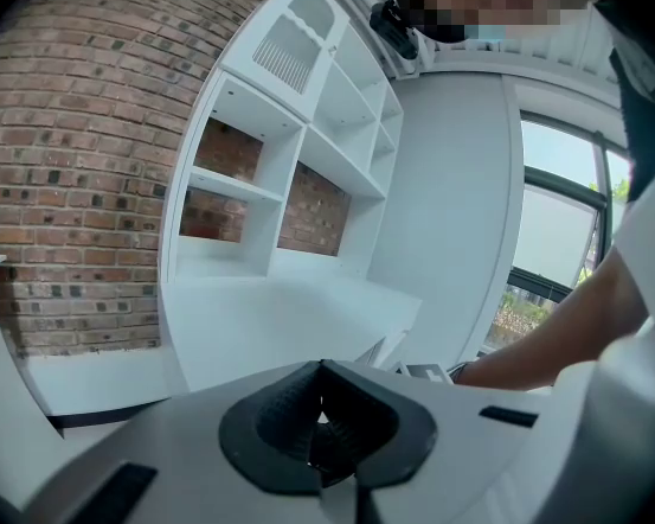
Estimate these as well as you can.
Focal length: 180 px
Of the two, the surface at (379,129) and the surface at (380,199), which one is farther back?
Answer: The surface at (380,199).
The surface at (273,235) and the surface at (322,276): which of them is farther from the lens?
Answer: The surface at (322,276).
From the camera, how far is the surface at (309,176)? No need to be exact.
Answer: Around 931 mm.
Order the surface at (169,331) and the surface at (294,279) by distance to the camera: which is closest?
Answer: The surface at (169,331).
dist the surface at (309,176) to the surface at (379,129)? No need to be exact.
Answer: Around 450 mm.
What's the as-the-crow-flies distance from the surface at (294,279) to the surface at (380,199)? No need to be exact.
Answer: Around 737 mm.
